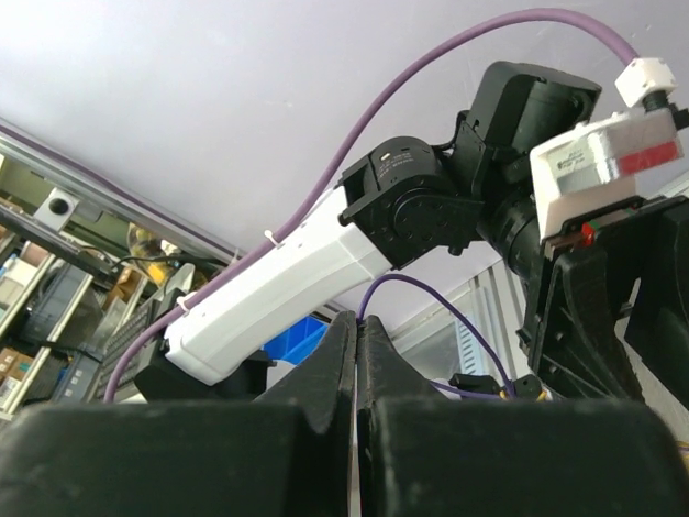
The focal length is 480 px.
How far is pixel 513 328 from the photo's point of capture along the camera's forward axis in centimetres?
66.0

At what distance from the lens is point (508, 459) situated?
0.031 m

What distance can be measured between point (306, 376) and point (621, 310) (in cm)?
25.3

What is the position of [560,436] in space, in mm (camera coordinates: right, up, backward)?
(15, -12, -32)

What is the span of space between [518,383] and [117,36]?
2.069ft

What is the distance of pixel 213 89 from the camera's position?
58.1cm

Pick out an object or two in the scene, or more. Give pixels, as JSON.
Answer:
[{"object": "purple cable", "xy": [435, 294]}]

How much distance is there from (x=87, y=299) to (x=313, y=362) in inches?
168.50

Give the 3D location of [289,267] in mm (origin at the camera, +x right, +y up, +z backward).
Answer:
(-37, -6, -326)

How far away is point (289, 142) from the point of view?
2.047 feet

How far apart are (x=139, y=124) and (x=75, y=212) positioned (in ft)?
0.550

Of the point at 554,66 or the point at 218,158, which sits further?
the point at 218,158

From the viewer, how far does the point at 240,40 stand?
538mm

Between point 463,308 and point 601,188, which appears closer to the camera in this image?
point 601,188

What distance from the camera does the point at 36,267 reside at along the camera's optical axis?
3.709 metres

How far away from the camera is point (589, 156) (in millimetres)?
201

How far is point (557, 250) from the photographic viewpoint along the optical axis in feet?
0.788

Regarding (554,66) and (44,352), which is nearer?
(554,66)
